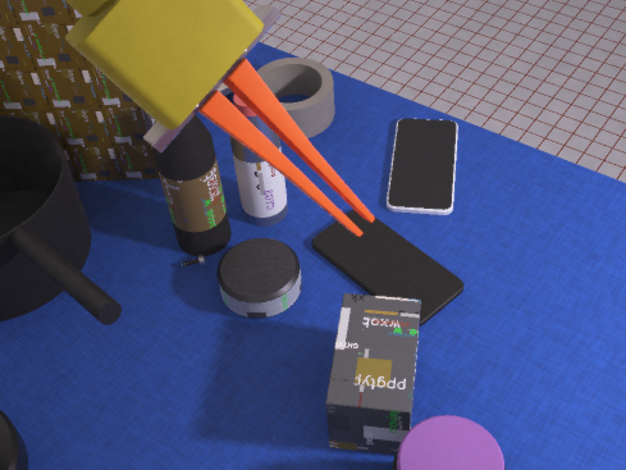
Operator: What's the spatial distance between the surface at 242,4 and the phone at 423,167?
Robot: 608 mm
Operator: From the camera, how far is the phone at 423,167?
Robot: 963 mm
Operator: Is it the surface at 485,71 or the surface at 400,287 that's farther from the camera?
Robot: The surface at 485,71
